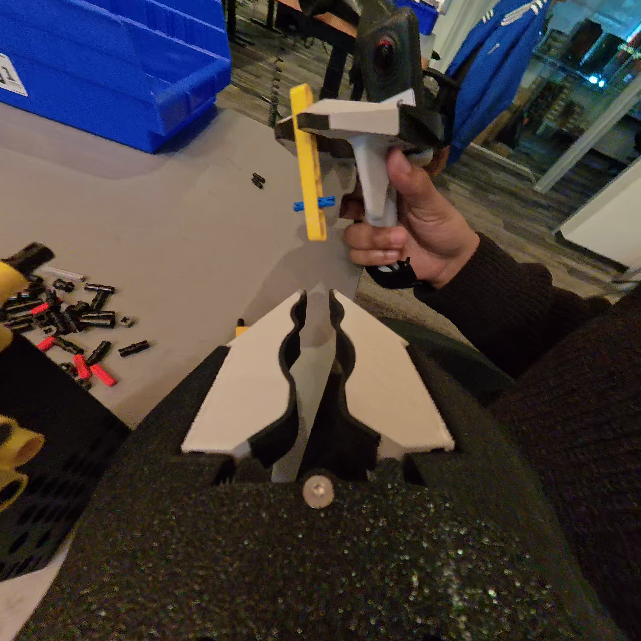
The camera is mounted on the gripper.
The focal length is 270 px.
I need to know which is nearer the camera, the point at column 403, row 367 or the small blue pin @ column 327, row 202. Reply in plain English.

When the point at column 403, row 367 and the small blue pin @ column 327, row 202 are compared by distance to the camera, the closer is the point at column 403, row 367.

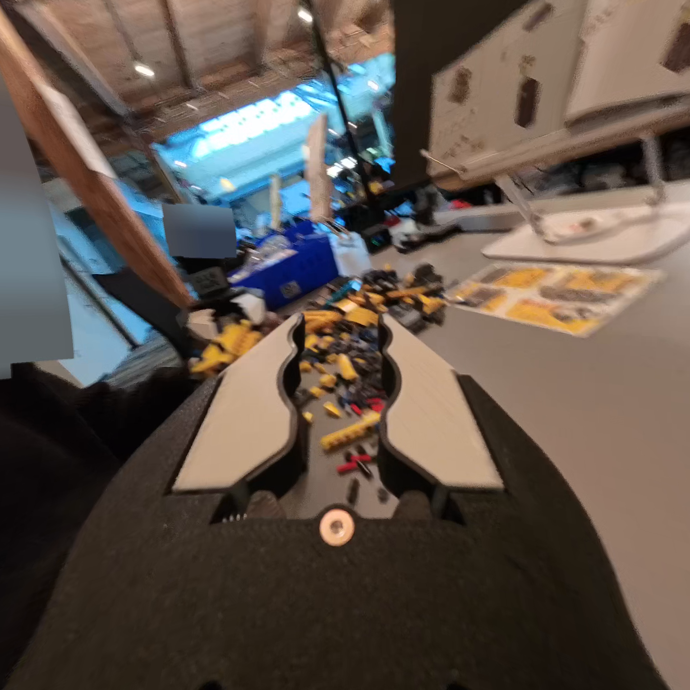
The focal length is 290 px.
I need to know which is nearer the camera, the point at column 633, row 305 or the point at column 396, row 263. Reply in plain English.

When the point at column 633, row 305 and the point at column 396, row 263 are compared by distance to the camera, the closer is the point at column 633, row 305.

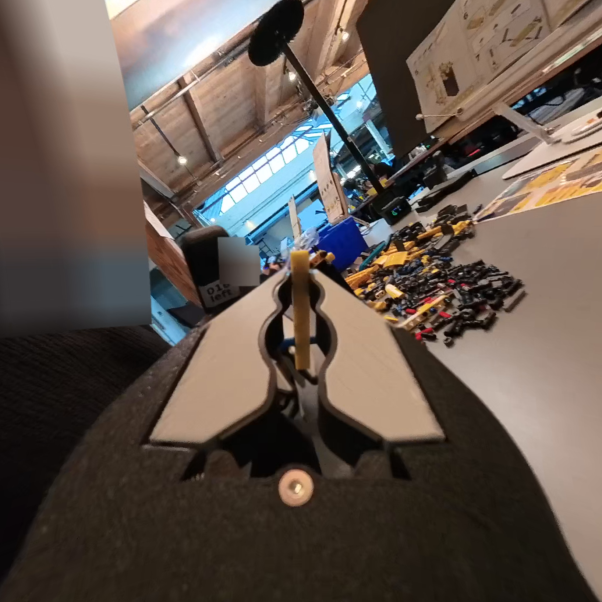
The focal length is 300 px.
I need to know which is nearer the camera, the long yellow plastic beam @ column 301, row 314 or the point at column 19, row 496. Reply in plain English.

When the long yellow plastic beam @ column 301, row 314 and the point at column 19, row 496 are compared by distance to the camera, the closer is the long yellow plastic beam @ column 301, row 314.

